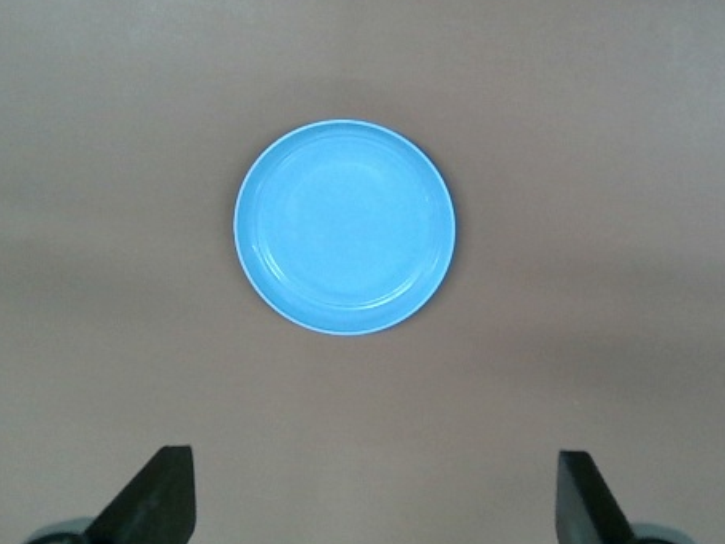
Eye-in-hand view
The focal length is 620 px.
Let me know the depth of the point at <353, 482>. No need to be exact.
I'd say 26in.

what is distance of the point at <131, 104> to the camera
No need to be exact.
Roughly 22in.

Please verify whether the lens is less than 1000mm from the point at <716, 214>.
Yes.

